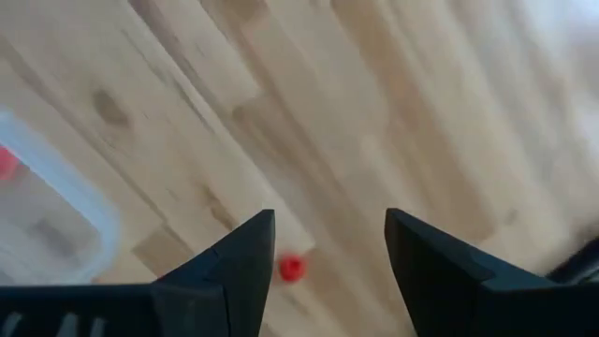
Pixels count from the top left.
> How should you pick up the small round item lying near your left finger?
Centre it between your fingers and close them slowly with light force, since it may be soft or roll away.
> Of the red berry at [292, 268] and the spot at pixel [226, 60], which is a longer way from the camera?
Between the red berry at [292, 268] and the spot at pixel [226, 60], the one lying at greater depth is the red berry at [292, 268].
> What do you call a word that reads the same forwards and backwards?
A palindrome
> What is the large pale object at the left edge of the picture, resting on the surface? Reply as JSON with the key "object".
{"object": "clear plastic container"}
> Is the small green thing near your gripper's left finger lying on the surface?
There is a small thing lying there, but it's red, not green.
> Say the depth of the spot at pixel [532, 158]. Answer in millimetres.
The image puts the spot at pixel [532, 158] at a depth of 329mm.
